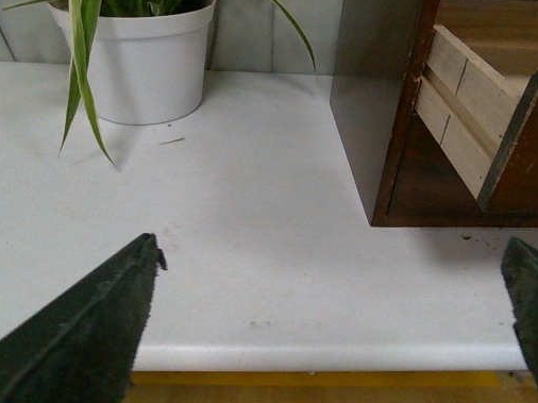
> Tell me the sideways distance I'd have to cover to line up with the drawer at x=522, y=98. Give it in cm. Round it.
10 right
